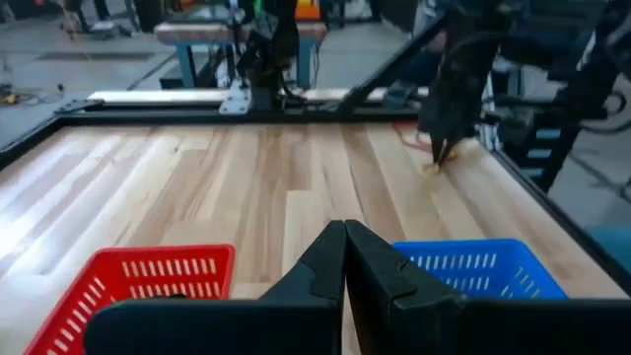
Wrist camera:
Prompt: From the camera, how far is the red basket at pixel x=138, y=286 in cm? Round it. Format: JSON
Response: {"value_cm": 26}

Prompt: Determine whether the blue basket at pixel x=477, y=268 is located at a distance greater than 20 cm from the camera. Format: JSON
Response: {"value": true}

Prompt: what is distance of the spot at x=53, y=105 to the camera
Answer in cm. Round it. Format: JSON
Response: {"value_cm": 295}

